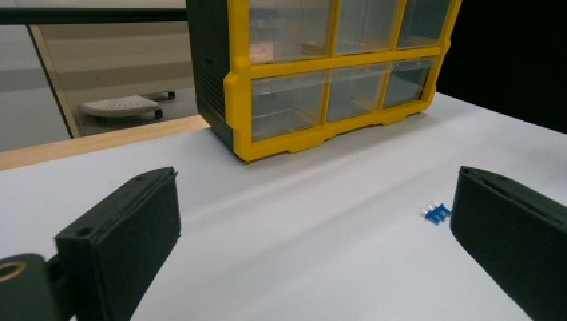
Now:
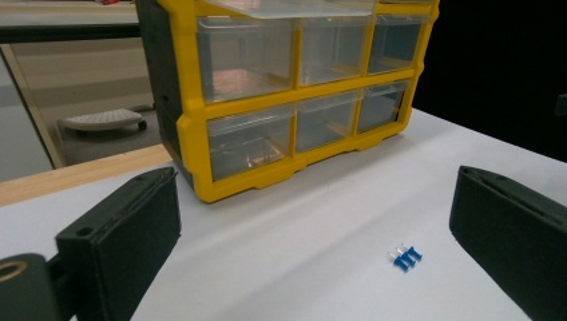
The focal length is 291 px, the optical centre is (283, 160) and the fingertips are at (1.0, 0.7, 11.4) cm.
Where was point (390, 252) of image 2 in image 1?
[421, 207]
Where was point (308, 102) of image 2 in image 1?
[341, 70]
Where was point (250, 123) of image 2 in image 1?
[288, 86]
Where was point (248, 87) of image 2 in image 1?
[285, 54]
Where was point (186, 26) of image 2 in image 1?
out of view
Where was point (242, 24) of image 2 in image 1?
out of view
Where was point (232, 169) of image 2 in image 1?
[267, 132]
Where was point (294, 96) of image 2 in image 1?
[329, 64]
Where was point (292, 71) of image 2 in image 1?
[328, 39]
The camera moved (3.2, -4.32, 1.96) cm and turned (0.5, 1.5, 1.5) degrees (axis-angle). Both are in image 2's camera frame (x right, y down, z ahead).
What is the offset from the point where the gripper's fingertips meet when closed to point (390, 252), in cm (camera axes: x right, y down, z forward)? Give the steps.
Same point in image 1: (421, 207)
Lens distortion: small
Without the rotation = (421, 207) rotated by (-0.5, -1.5, -1.5) degrees = (413, 206)
Parallax in y = 206 - 252 = -46 px
Pixels from centre = 206 - 160 = 46 px
Depth = (focal length · move down - pixels from centre · move ahead) / parallax = (291 · (-4.32) - 46 · 1.96) / (-46) = (-1257.12 - 90.16) / (-46) = -1347.28 / (-46) = 29.3 cm
Right of the camera = (x - centre x) · depth / focal length = (390 - 283) · 29.3 / 291 = 10.8 cm
Down from the camera = (y - centre y) · depth / focal length = (252 - 160) · 29.3 / 291 = 9.3 cm
Offset = (right, down, depth) - fingertips = (10.8, 9.3, 29.3) - (1.0, 0.7, 11.4) = (9.8, 8.6, 17.9) cm
Between the fingers? no
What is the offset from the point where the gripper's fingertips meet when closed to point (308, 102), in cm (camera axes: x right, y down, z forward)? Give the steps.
Same point in image 1: (341, 70)
Lens distortion: small
Without the rotation = (341, 70) rotated by (-0.5, -1.5, -1.5) degrees = (331, 72)
Parallax in y = 72 - 102 = -30 px
Pixels from centre = 72 - 160 = -88 px
Depth = (focal length · move down - pixels from centre · move ahead) / parallax = (291 · (-4.32) - (-88) · 1.96) / (-30) = (-1257.12 - (-172.48)) / (-30) = -1084.64 / (-30) = 36.2 cm
Right of the camera = (x - centre x) · depth / focal length = (308 - 283) · 36.2 / 291 = 3.1 cm
Down from the camera = (y - centre y) · depth / focal length = (102 - 160) · 36.2 / 291 = -7.2 cm
Offset = (right, down, depth) - fingertips = (3.1, -7.2, 36.2) - (1.0, 0.7, 11.4) = (2.1, -7.9, 24.8) cm
Between the fingers? no
